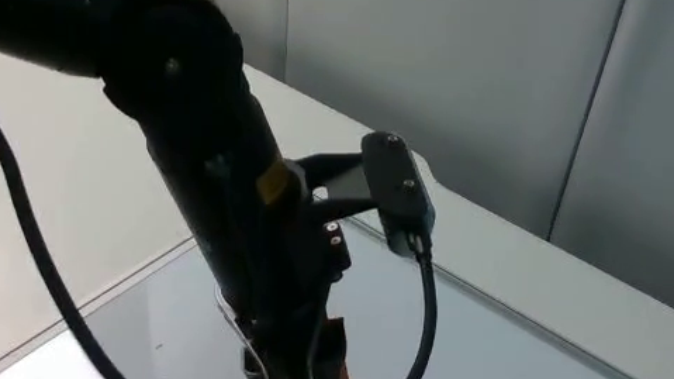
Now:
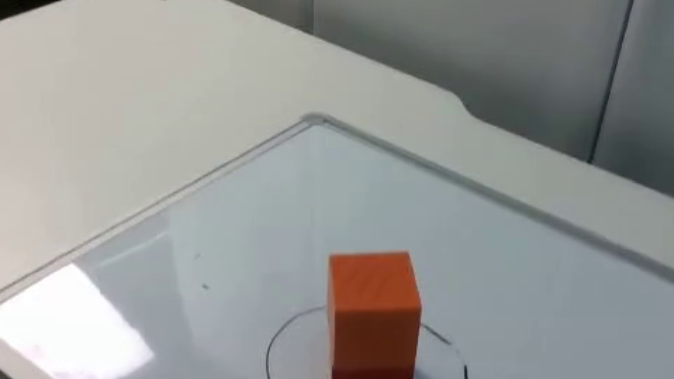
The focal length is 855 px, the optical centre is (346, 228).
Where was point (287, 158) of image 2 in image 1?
hidden
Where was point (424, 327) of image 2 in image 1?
out of view
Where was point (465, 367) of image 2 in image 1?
out of view
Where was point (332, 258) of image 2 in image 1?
out of view
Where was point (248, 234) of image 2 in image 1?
[211, 320]
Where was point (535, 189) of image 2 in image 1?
[495, 271]
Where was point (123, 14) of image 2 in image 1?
hidden
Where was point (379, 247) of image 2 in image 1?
hidden
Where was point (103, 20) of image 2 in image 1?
hidden
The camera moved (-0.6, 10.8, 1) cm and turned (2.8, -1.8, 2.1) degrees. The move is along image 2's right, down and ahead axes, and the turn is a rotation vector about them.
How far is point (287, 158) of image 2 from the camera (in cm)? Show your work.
Match in image 1: hidden, so can't triangulate
Depth ≈ 77.9 cm
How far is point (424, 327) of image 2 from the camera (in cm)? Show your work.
Match in image 1: out of view, so can't triangulate
Depth ≈ 60.7 cm
